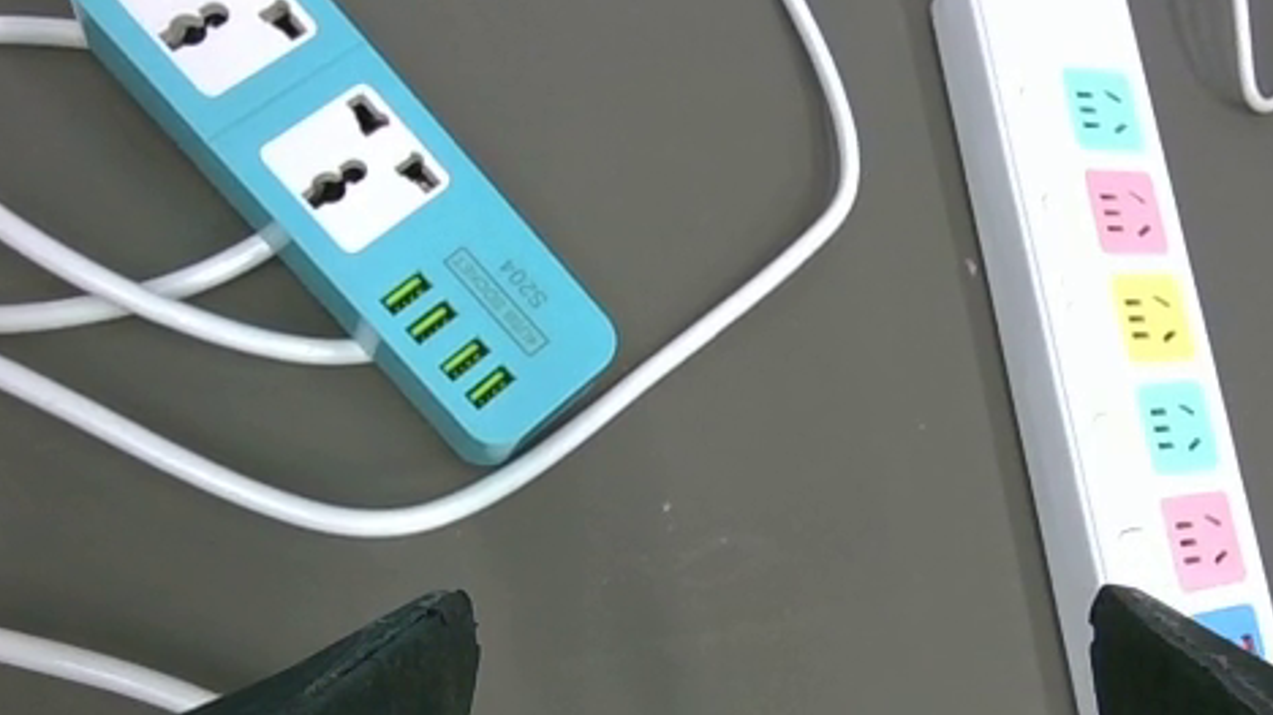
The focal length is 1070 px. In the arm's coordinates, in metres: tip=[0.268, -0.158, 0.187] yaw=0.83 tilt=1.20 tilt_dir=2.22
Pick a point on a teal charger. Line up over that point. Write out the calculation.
Teal charger: pixel (199, 12)
Spot straight below the gripper: (530, 703)
Error right in the image ≈ -0.103 m
Error up in the image ≈ 0.160 m
Image right, in the arm's axes = (cos(yaw), sin(yaw)) = (cos(0.83), sin(0.83)) = (0.675, 0.738)
Image up, in the arm's axes = (-sin(yaw), cos(yaw)) = (-0.738, 0.675)
Move = error right × image right + error up × image up = -0.103 × (0.675, 0.738) + 0.160 × (-0.738, 0.675) = (-0.188, 0.032) m
Goal = tip + move = (0.268, -0.158) + (-0.188, 0.032) = (0.080, -0.126) m
Length of the move = √((-0.188)² + 0.032²) = 0.191 m
Lined up to begin with (within 0.02 m)? 0.191 ≥ 0.02, so no
